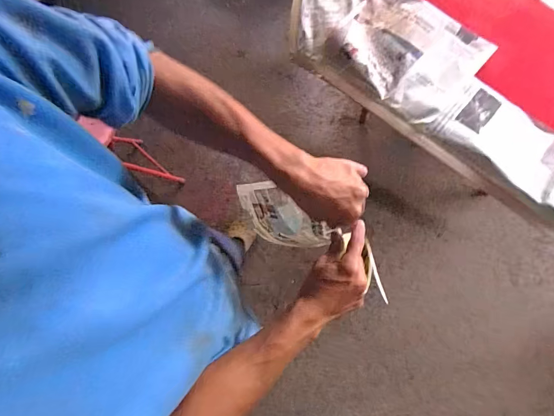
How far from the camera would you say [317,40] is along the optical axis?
0.859m

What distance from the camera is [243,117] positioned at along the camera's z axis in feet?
1.220

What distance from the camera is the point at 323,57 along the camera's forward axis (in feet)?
2.775

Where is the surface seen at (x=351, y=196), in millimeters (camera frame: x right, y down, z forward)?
(83, -13, 383)

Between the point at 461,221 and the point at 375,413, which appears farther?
the point at 461,221

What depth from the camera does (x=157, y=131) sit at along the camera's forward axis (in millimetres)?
1541

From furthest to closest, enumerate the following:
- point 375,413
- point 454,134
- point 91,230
1. point 375,413
2. point 454,134
3. point 91,230

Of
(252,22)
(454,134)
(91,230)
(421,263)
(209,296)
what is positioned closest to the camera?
(91,230)

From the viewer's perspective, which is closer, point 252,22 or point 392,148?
point 392,148

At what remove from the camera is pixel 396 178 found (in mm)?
1654

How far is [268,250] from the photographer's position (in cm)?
141.7

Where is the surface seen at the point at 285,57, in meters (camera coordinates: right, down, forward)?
(0.050, -0.820, 1.908)

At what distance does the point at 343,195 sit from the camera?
0.380 m

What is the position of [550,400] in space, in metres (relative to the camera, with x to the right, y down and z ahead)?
(1.002, 0.703, 1.221)

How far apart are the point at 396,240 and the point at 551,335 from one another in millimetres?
693

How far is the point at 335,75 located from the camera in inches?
32.42

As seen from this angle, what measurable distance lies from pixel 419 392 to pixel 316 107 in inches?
53.14

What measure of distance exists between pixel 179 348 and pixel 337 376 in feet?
3.748

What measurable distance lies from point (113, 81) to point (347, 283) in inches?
12.52

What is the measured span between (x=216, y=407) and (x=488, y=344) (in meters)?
1.365

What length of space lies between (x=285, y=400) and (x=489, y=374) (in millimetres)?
774

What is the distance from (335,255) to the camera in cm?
42.0

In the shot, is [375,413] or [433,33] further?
[375,413]
